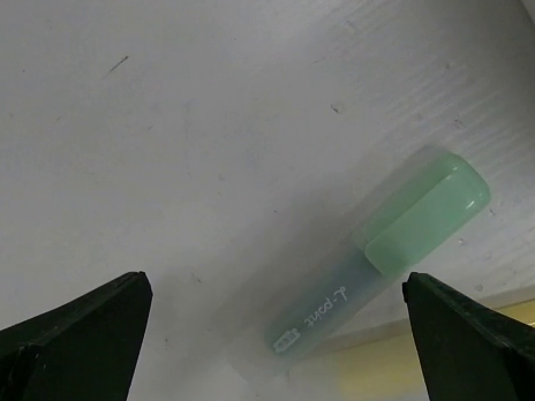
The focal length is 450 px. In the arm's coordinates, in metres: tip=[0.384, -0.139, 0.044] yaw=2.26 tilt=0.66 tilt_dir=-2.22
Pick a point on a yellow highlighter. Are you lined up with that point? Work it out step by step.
Yellow highlighter: at (377, 370)
Going straight down, the gripper lands at: (292, 257)
Error right in the picture ≈ 0.034 m
Error up in the picture ≈ -0.044 m
Picture right, in the arm's axes = (cos(yaw), sin(yaw)) = (cos(2.26), sin(2.26)) = (-0.636, 0.772)
Picture up, in the arm's axes = (-sin(yaw), cos(yaw)) = (-0.772, -0.636)
Move = error right × picture right + error up × picture up = 0.034 × (-0.636, 0.772) + (-0.044) × (-0.772, -0.636) = (0.012, 0.054) m
Goal = tip + move = (0.384, -0.139) + (0.012, 0.054) = (0.396, -0.085) m
Length of the move = √(0.012² + 0.054²) = 0.055 m
Lined up (within 0.02 m)? 0.055 ≥ 0.02, so no
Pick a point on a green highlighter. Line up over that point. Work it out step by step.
Green highlighter: at (446, 193)
Going straight down, the gripper lands at: (292, 257)
Error right in the picture ≈ 0.054 m
Error up in the picture ≈ 0.029 m
Picture right, in the arm's axes = (cos(yaw), sin(yaw)) = (cos(2.26), sin(2.26)) = (-0.636, 0.772)
Picture up, in the arm's axes = (-sin(yaw), cos(yaw)) = (-0.772, -0.636)
Move = error right × picture right + error up × picture up = 0.054 × (-0.636, 0.772) + 0.029 × (-0.772, -0.636) = (-0.057, 0.023) m
Goal = tip + move = (0.384, -0.139) + (-0.057, 0.023) = (0.327, -0.116) m
Length of the move = √((-0.057)² + 0.023²) = 0.061 m
Lined up before moving (within 0.02 m)? 0.061 ≥ 0.02, so no
